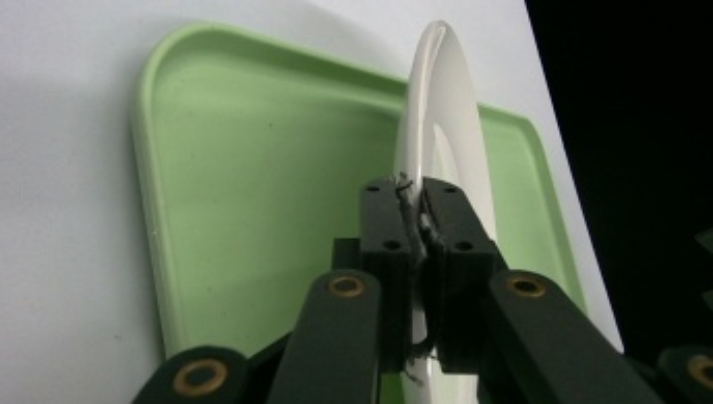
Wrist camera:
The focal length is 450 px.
What depth would a depth sensor at the camera report for the tray seen at (243,175)? Tell me briefly.
=> Approximately 159 mm.
Say which is nearer to the lens: the plate seen at (444,100) or pixel (332,214). Tell me briefly.
=> It's pixel (332,214).
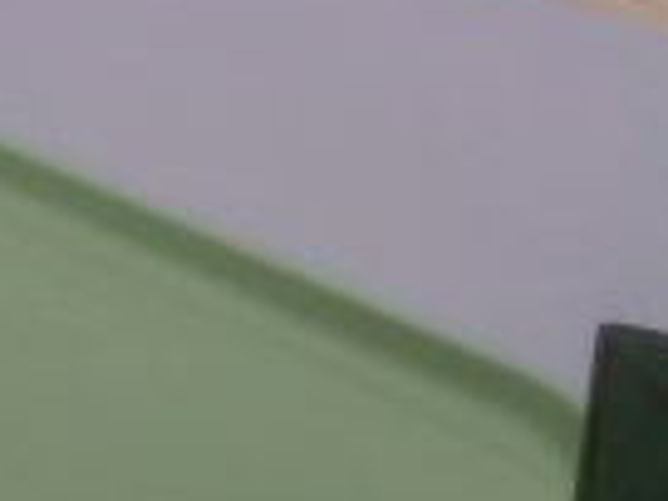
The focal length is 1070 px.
What depth would a depth sensor at the camera report for pixel (478,85)? Tell me briefly.
=> Approximately 405 mm.
Say which is nearer to the lens: pixel (424,120) or pixel (454,2). Tell me briefly.
=> It's pixel (424,120).
